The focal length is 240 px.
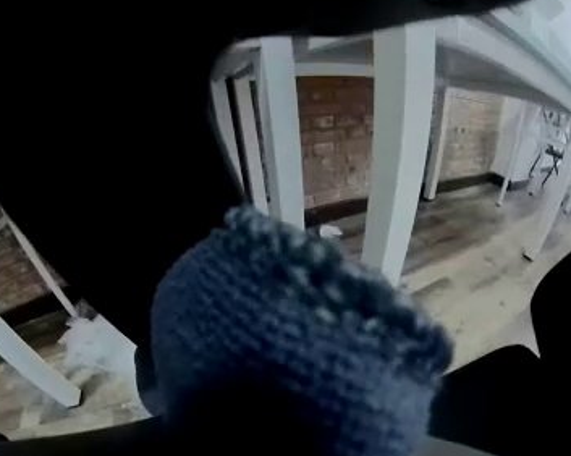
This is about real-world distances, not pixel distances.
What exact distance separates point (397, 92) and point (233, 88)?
72.7 cm

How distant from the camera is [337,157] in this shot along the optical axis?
1.185 meters

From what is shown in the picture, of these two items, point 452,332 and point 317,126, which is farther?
point 317,126

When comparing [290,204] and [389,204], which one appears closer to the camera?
[389,204]

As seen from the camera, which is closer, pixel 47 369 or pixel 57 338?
pixel 47 369

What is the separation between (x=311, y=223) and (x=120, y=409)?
1109 mm

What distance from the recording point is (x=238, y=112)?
870mm

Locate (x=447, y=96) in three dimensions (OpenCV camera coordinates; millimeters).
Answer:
(916, -788, 1255)

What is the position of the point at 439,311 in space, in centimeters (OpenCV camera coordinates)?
(51.8, 25.5, 71.9)

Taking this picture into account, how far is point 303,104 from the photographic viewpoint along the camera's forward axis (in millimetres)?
1018

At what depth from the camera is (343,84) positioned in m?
1.046

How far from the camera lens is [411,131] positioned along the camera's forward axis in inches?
11.06

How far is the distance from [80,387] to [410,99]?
1.045 m

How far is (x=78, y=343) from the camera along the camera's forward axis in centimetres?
61.0

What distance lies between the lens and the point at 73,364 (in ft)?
1.918

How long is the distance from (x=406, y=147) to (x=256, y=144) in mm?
730

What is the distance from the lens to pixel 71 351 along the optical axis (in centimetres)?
59.1

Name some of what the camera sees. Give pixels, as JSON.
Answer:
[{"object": "blue knitted cloth", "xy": [295, 359]}]
